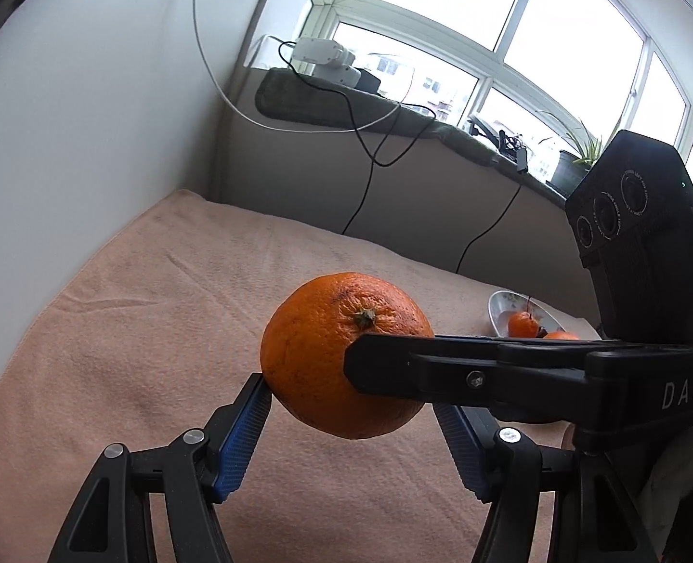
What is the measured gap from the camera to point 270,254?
1.001ft

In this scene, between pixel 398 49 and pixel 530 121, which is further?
pixel 530 121

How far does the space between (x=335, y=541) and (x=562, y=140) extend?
1.679 meters

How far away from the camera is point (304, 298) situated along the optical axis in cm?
10.8

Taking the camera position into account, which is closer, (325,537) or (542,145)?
(325,537)

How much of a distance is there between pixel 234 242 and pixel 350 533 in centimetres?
28.4

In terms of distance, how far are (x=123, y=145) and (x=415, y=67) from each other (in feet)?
3.968

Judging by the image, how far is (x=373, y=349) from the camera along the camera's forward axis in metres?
0.083

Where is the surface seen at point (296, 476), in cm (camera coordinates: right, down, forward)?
(-2.9, 11.0, 14.1)

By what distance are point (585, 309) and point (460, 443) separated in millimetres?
921

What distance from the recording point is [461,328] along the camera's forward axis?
1.030 ft

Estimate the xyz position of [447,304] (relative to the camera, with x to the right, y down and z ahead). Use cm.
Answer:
(12.3, 2.7, 34.4)

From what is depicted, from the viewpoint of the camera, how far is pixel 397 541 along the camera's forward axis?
11.9 cm

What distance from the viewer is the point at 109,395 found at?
13.0 centimetres

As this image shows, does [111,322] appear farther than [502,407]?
Yes

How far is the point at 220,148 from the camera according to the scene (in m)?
0.448

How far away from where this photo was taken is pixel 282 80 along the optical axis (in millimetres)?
384

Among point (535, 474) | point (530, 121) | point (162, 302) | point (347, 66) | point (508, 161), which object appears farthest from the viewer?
point (530, 121)

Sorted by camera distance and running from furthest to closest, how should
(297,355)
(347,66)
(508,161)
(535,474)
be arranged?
1. (508,161)
2. (347,66)
3. (297,355)
4. (535,474)

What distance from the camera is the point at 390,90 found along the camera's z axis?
1.063 metres

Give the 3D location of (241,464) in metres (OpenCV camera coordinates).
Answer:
(-0.032, 0.054, 0.072)

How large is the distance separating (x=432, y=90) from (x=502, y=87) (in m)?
0.320

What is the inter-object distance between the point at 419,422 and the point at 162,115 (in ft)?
1.276
